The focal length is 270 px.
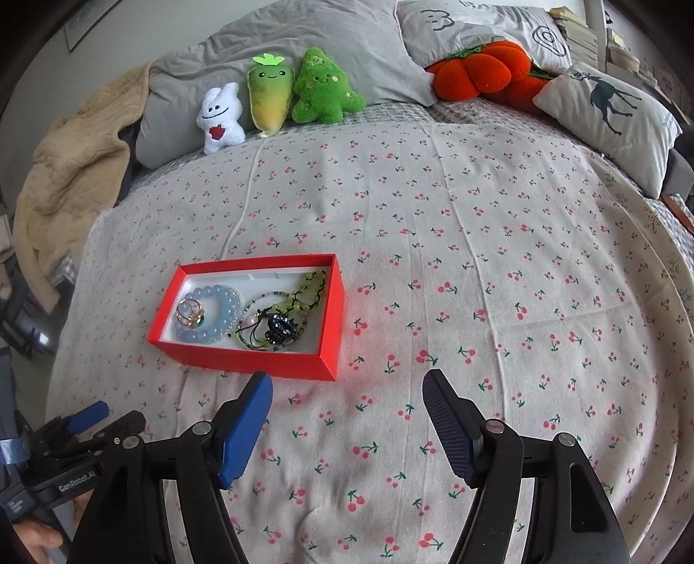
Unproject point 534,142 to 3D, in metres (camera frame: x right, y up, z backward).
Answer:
(0.313, 0.276, -0.305)

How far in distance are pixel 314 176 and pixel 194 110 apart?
49.8cm

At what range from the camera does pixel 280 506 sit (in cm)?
15.8

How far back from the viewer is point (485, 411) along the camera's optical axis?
0.176 meters

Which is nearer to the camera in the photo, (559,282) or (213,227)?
(559,282)

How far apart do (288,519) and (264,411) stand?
0.127 metres

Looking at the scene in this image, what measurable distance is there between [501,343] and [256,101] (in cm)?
63.1

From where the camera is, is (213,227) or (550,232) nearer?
(550,232)

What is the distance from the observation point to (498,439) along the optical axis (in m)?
0.065

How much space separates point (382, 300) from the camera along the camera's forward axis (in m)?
0.248

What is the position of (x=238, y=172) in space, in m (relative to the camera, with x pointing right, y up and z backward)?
(-0.185, 0.223, -0.381)

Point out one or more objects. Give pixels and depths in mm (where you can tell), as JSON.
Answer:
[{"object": "red box", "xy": [247, 346]}, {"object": "bunched beige blanket", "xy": [64, 194]}, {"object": "white plush", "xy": [218, 120], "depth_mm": 453}, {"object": "cherry-print bedspread", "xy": [477, 303], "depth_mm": 228}, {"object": "green plush", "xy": [323, 89], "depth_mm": 425}, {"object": "pale blue bead bracelet", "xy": [216, 315]}]

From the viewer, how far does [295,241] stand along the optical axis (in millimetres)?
292

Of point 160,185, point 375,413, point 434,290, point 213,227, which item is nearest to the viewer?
point 375,413

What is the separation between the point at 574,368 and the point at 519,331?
2.72 inches

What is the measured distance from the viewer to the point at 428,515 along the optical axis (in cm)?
13.9

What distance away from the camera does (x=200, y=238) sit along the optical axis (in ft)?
1.106

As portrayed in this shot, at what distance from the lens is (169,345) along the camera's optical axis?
20.0cm
